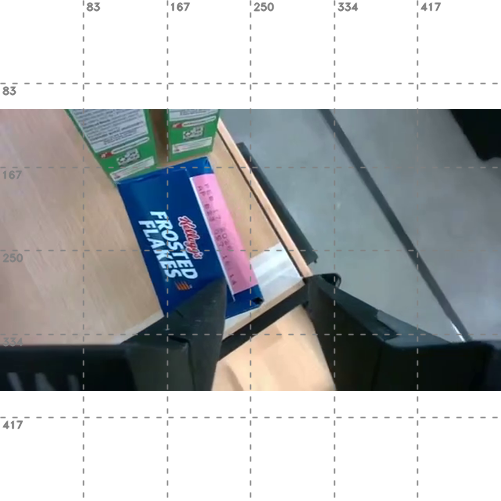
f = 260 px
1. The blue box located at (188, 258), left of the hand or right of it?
left
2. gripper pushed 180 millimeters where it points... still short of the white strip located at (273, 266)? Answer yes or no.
no
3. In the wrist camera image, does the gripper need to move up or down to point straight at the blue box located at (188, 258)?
up
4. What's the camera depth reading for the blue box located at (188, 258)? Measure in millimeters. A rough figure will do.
109 millimeters
